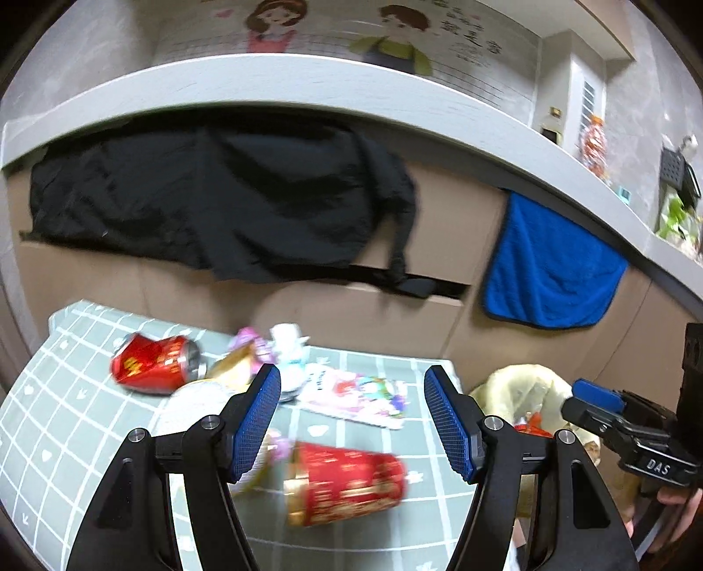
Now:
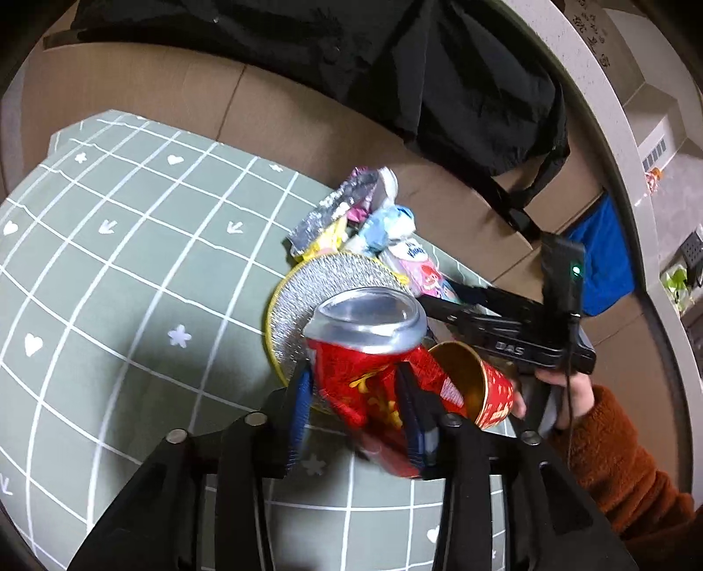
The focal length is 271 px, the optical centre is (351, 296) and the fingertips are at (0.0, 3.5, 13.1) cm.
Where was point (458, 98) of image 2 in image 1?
[272, 216]
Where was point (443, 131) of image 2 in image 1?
[274, 254]
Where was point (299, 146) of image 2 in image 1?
[195, 307]
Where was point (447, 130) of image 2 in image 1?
[276, 251]
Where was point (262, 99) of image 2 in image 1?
[158, 280]
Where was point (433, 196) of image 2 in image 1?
[314, 307]
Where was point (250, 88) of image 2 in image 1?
[148, 274]
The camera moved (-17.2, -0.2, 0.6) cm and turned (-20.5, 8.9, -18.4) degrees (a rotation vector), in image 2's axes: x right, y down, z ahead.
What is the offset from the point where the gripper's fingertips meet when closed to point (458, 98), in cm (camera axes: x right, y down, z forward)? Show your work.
Match in image 1: (272, 216)
Lens distortion: too large to triangulate
Depth ≈ 18.9 cm
Right of the camera ≈ 10.1 cm
Down from the camera ≈ -18.6 cm
From the fingertips = (right, down, depth) − fingertips = (10.1, -18.6, 18.9) − (0.0, 3.5, 13.1) = (10.1, -22.1, 5.8) cm
Would the fingertips close on that exact spot? no
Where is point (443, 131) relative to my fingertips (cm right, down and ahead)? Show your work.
Match in image 1: (274, 254)
Lens distortion: too large to triangulate
Depth ≈ 21.5 cm
Right of the camera ≈ 8.9 cm
Down from the camera ≈ -15.9 cm
From the fingertips = (right, down, depth) − fingertips = (8.9, -15.9, 21.5) − (0.0, 3.5, 13.1) = (8.9, -19.4, 8.4) cm
Would the fingertips close on that exact spot? no
